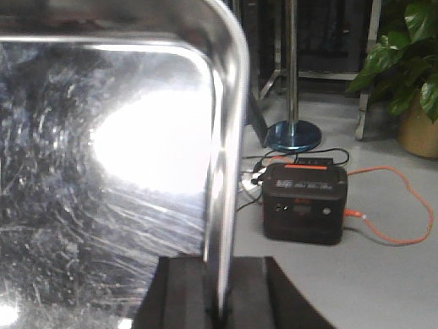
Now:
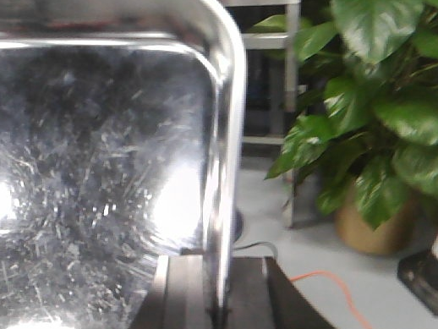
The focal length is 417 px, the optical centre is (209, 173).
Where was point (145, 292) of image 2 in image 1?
[144, 292]
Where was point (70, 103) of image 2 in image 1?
[71, 101]
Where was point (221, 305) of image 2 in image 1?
moved
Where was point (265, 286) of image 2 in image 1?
on the gripper
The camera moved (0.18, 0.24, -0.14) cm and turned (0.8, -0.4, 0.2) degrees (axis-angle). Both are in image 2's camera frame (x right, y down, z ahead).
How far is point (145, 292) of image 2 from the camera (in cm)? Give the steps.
Same point in image 1: (144, 292)
Lens distortion: small
Corrected for the turn = (144, 292) rotated by (-0.8, 0.4, -0.2) degrees = (147, 298)
Disparity in y = 298 - 292 = 6 px, too small to triangulate
Depth by eye ≈ 16.8 cm
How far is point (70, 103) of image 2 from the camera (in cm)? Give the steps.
Same point in image 1: (71, 101)
Lens distortion: small
Corrected for the turn = (71, 101) rotated by (-0.8, 0.4, -0.2) degrees = (74, 108)
Disparity in y = 108 - 103 = 5 px, too small to triangulate
Depth by eye ≈ 17.2 cm
